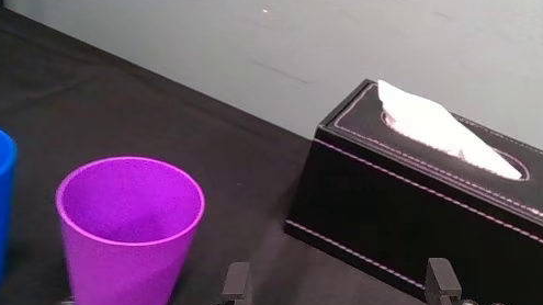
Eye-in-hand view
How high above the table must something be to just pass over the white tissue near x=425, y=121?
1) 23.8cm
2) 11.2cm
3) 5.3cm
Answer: 2)
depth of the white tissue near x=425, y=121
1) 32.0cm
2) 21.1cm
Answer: 1)
